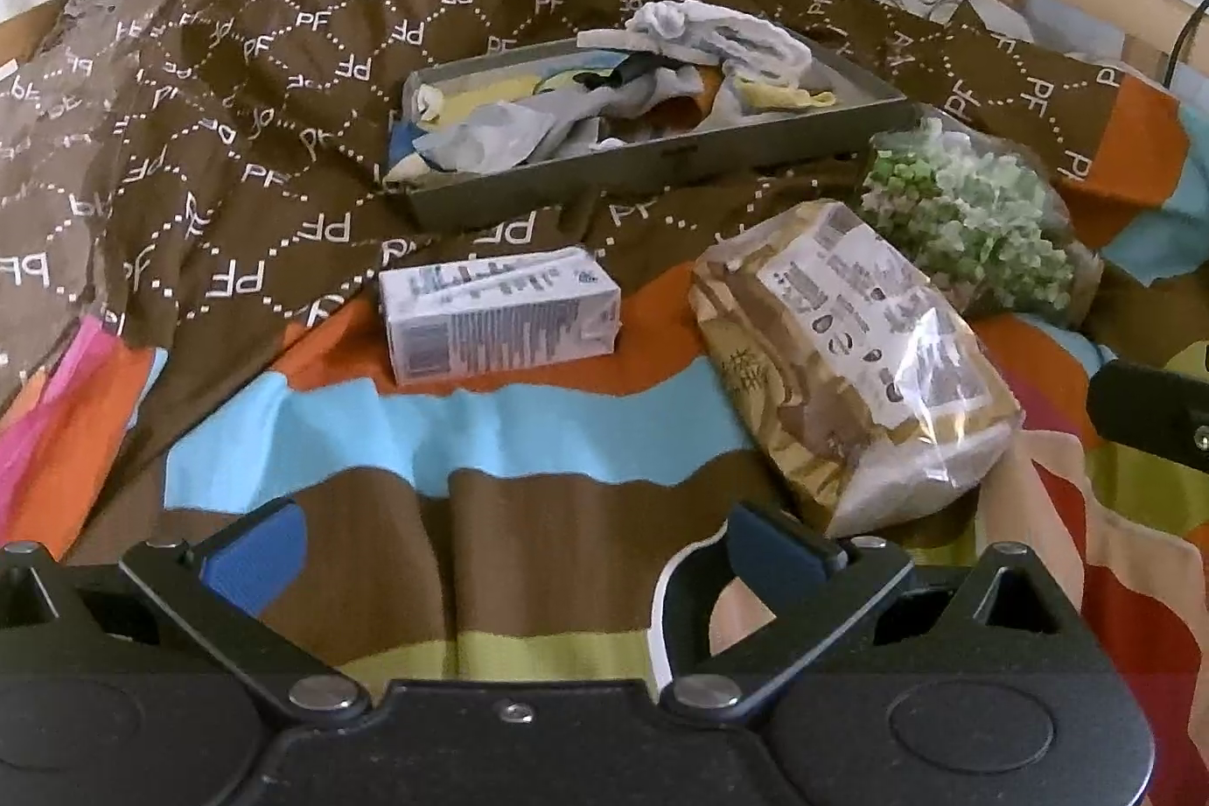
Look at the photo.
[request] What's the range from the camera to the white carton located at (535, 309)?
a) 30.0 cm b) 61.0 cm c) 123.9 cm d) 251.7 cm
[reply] a)
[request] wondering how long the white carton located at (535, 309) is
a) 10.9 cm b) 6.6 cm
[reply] a)
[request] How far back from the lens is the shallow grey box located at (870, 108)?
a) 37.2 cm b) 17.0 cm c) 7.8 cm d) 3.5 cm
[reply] a)
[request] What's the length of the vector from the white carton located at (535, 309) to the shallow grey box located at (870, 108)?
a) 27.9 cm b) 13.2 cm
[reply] a)
